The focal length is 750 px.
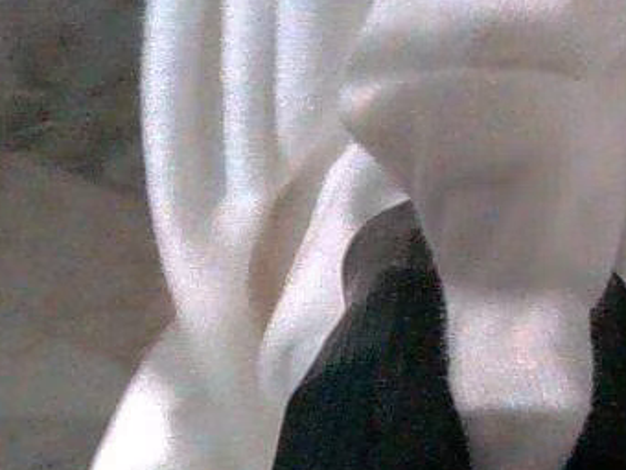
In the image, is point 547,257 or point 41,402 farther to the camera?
point 41,402

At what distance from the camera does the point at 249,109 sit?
0.104 metres

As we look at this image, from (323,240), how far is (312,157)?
0.038ft

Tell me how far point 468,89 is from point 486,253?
13mm

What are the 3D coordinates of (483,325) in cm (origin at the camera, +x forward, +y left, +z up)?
(5.9, -1.4, -0.7)

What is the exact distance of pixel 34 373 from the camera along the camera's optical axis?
0.864 metres

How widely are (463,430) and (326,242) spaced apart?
0.158 ft

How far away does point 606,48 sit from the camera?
0.061 m

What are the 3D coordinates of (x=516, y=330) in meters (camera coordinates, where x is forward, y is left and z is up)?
(0.059, -0.016, -0.008)

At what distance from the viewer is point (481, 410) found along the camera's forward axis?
5.6 cm

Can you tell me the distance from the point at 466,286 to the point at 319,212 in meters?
0.046

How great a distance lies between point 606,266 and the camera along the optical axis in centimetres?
6.3

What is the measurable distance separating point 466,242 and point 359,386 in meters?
0.015

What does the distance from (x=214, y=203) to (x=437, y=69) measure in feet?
0.199

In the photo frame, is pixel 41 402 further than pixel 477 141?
Yes

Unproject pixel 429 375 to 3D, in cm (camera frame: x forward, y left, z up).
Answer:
(5.7, -0.9, -1.1)

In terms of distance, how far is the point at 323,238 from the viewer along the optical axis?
0.103m

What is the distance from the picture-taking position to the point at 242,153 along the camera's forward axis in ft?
0.354

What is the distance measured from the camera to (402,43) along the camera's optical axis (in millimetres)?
63

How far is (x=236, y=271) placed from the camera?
4.60 inches
